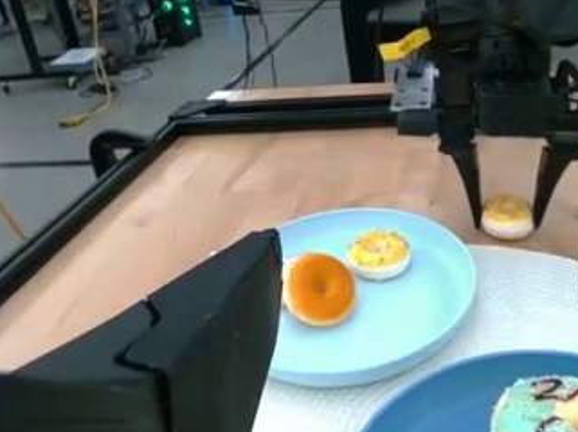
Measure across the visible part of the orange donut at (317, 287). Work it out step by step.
Actual size ≈ 4.9 cm
Opposite edges: (319, 252), (319, 326)
Size in pixels = 326 - 252 = 74 px
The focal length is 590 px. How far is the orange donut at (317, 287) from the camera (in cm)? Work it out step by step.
Depth = focal length × actual size / size in pixels = 590 × 4.9 / 74 = 39.1 cm
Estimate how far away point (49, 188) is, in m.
2.58
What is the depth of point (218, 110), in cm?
79.8
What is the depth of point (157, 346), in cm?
6.3
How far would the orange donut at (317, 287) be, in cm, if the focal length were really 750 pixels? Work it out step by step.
Depth = focal length × actual size / size in pixels = 750 × 4.9 / 74 = 49.7 cm
